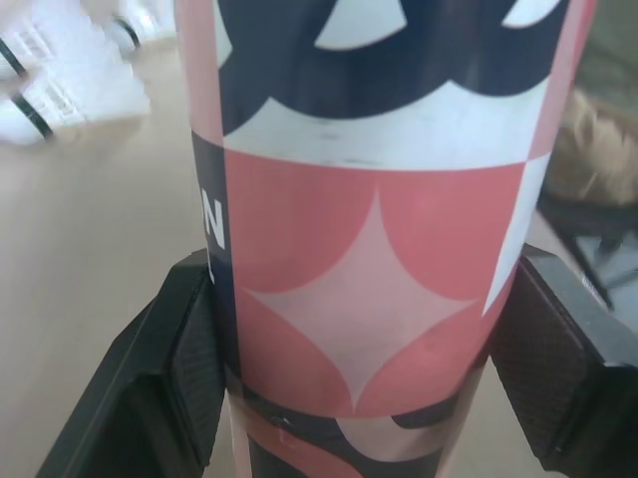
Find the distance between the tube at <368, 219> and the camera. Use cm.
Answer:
5.2 cm, roughly.
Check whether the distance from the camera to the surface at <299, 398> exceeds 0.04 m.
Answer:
Yes.
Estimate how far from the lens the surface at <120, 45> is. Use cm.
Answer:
It's 31.4 cm away.
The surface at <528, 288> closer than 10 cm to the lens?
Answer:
Yes.
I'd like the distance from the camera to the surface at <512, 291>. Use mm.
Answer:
I'd estimate 72 mm.
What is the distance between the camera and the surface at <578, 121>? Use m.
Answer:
I'd estimate 0.746 m.
